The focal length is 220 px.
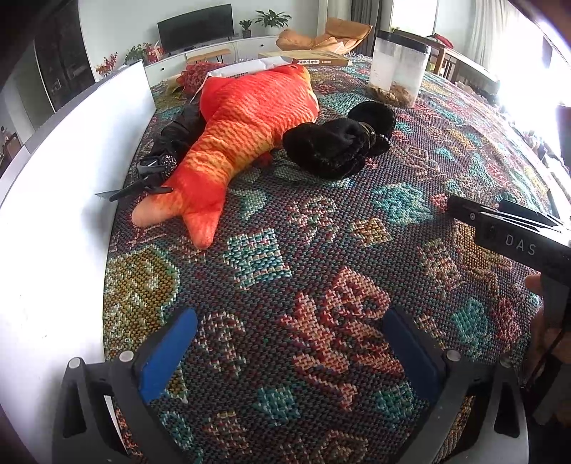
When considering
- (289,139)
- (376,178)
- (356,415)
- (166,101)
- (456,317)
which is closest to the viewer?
(356,415)

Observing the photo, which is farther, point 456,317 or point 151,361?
point 456,317

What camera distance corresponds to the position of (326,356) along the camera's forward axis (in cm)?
10.0

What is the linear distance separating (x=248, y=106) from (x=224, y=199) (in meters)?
0.078

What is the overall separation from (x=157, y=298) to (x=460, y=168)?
1.019ft

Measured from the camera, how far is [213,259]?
0.129 metres

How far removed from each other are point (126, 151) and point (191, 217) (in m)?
0.147

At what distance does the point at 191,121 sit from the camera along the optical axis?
158mm

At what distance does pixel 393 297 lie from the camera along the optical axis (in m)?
0.116

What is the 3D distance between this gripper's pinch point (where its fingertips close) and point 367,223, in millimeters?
74

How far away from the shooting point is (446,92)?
37.4 cm

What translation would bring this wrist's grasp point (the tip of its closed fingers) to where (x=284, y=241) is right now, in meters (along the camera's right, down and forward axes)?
(-0.002, -0.038, 0.004)

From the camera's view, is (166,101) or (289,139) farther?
(166,101)

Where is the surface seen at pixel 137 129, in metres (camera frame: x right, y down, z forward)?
(-0.194, -0.148, 0.202)

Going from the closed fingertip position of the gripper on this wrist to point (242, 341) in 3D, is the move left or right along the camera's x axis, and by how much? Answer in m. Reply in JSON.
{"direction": "left", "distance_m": 0.024}

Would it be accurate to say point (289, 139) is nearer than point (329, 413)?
No

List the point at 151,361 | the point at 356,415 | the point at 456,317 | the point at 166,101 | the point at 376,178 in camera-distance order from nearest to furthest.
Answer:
the point at 151,361
the point at 356,415
the point at 456,317
the point at 376,178
the point at 166,101

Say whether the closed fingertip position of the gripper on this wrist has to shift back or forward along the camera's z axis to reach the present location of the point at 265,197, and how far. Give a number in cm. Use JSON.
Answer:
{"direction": "forward", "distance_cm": 2.3}

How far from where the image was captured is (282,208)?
0.487ft

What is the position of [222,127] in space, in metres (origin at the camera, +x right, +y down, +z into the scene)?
(-0.048, -0.086, 0.138)

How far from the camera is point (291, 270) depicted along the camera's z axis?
0.125 metres

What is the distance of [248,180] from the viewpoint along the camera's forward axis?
0.533 feet

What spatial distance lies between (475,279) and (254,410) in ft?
0.551

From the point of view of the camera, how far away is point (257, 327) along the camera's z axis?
0.108 metres

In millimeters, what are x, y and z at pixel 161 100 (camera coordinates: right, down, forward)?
(-236, -269, 291)

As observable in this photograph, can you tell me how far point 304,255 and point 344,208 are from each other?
48mm

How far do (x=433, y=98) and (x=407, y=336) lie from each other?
1.628ft
